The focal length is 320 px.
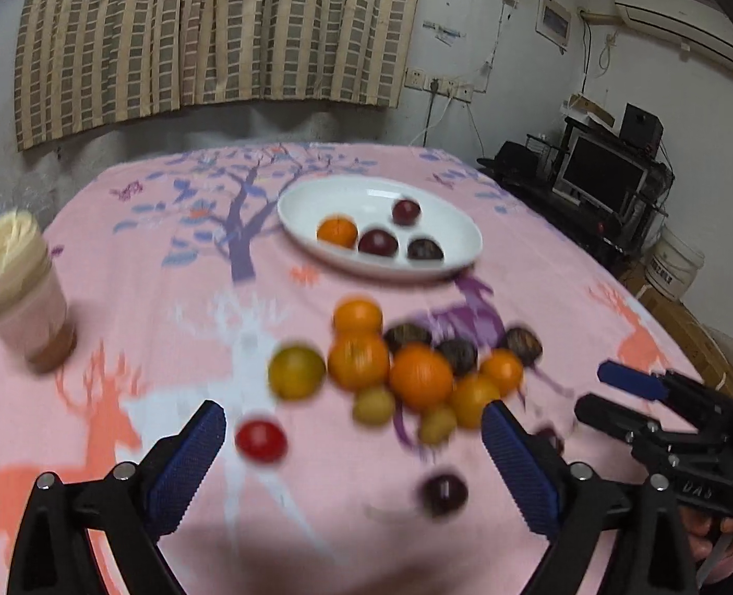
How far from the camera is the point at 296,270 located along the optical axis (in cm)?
31.9

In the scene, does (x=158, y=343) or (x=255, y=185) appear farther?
(x=255, y=185)

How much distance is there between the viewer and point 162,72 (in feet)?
2.00

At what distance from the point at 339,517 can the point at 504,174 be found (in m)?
1.40

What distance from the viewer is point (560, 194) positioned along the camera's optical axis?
115.5 cm

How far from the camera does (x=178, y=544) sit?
0.11 m

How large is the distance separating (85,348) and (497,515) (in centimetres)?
33.8

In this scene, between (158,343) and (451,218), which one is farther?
(451,218)

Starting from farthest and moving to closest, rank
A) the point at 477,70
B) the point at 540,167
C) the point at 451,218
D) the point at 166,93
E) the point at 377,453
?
the point at 540,167 → the point at 477,70 → the point at 166,93 → the point at 451,218 → the point at 377,453

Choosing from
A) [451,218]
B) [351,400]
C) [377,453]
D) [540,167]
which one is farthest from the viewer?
[540,167]

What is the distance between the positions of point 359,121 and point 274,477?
1.25 metres

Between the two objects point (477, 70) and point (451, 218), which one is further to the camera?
point (477, 70)

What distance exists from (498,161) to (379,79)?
64.5cm

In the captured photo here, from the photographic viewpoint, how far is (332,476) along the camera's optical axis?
0.17 metres

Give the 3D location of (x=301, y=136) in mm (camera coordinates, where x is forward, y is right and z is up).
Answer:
(1083, -237, 609)

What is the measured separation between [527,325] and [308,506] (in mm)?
274

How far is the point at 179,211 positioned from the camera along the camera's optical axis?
15.02 inches

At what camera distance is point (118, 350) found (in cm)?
19.9

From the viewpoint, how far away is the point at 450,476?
156mm

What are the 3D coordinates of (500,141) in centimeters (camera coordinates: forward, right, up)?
(135.3, 66.1, 77.6)

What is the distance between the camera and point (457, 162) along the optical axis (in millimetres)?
773

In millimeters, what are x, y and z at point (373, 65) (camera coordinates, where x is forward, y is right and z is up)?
(901, 33, 806)

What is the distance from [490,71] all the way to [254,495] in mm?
1638
